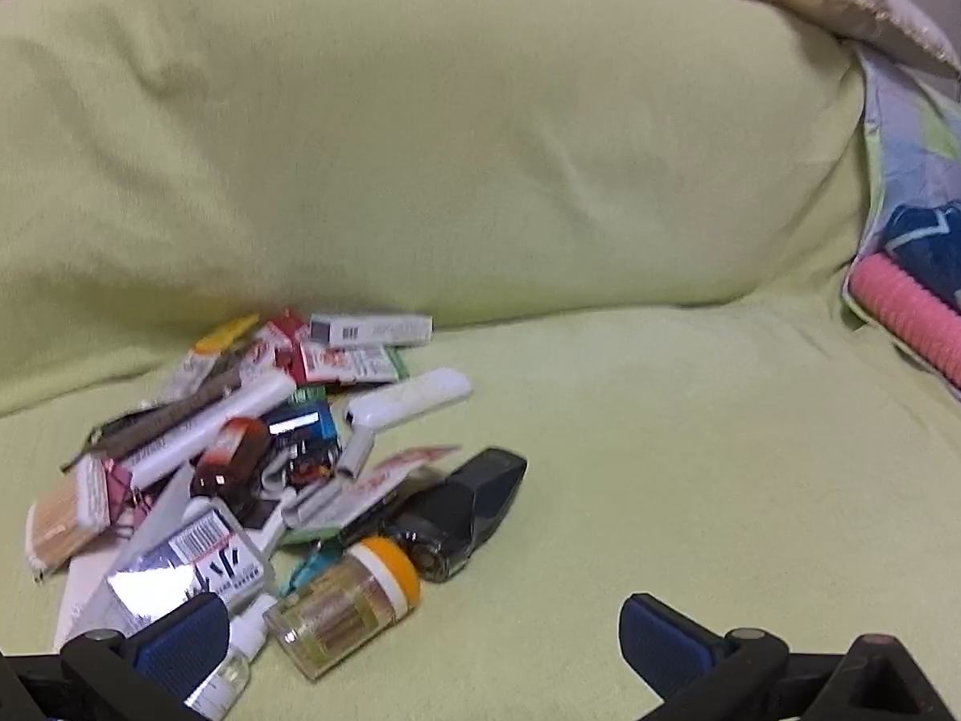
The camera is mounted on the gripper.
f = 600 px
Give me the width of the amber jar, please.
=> 1.7 inches
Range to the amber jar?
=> 11.5 inches
